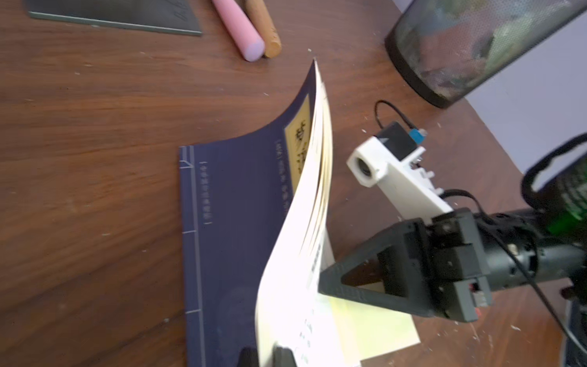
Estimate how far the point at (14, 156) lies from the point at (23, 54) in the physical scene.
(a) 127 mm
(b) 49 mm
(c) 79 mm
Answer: (c)
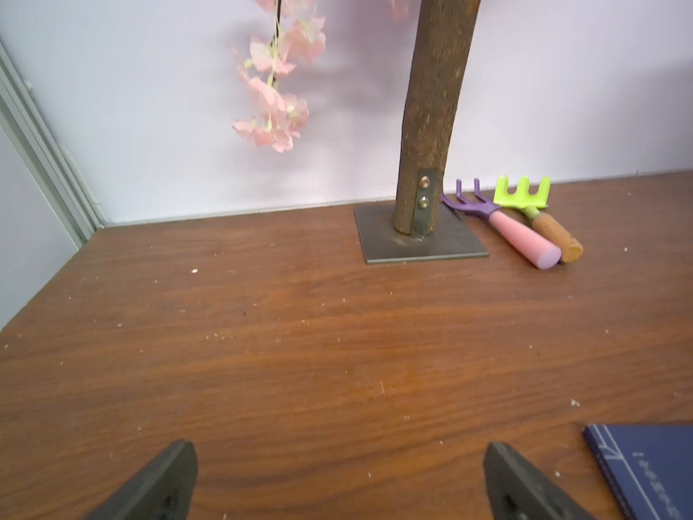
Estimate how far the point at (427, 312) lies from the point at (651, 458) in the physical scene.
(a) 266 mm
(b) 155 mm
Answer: (b)
